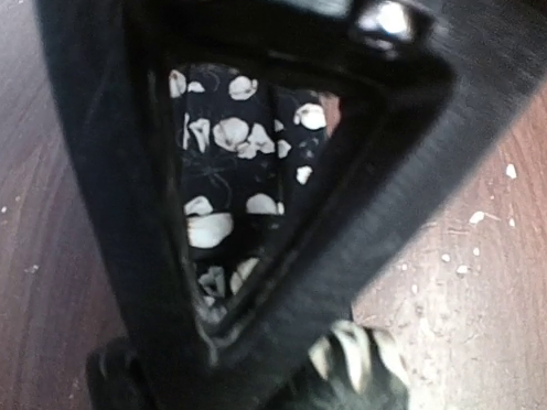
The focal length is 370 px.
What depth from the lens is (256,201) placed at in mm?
119

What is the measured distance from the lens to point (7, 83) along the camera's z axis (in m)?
0.168

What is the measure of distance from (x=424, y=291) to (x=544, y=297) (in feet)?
0.167

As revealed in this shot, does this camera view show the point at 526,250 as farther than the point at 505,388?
Yes

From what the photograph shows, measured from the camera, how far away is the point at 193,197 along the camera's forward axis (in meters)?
0.118

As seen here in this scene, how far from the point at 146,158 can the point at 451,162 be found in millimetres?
33

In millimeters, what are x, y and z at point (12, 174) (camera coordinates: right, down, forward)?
(-115, -15, 136)

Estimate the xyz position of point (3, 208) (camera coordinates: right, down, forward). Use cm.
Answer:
(-11.3, 0.1, 12.7)

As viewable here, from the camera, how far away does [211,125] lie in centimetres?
13.4

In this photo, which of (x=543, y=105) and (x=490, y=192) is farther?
(x=543, y=105)

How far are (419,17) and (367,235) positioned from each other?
2.5 cm

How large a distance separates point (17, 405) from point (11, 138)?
0.397ft

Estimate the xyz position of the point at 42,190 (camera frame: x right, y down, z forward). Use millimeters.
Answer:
(-94, -7, 131)

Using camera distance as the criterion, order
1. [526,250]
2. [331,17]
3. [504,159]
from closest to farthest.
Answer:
[331,17], [526,250], [504,159]

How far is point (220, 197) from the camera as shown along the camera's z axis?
118mm

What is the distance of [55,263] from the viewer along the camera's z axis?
0.116 meters

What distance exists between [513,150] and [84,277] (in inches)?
7.10

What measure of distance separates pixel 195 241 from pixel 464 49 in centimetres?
9.4

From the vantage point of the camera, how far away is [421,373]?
0.099m

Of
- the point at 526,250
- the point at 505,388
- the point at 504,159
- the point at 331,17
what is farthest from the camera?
the point at 504,159

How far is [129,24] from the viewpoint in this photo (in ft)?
0.102

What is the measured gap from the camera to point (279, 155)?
128 mm
